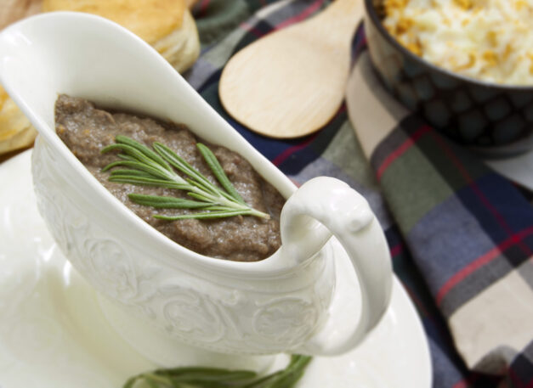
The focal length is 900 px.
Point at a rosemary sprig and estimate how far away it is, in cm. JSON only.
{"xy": [166, 176], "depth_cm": 33.8}
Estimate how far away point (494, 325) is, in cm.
49.9
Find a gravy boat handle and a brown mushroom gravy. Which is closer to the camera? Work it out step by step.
Gravy boat handle: pixel (357, 248), depth ≈ 29.3 cm
Brown mushroom gravy: pixel (183, 141), depth ≈ 35.4 cm
Depths: 29.3 < 35.4
Answer: gravy boat handle
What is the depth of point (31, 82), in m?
0.34
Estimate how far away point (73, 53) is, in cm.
35.6
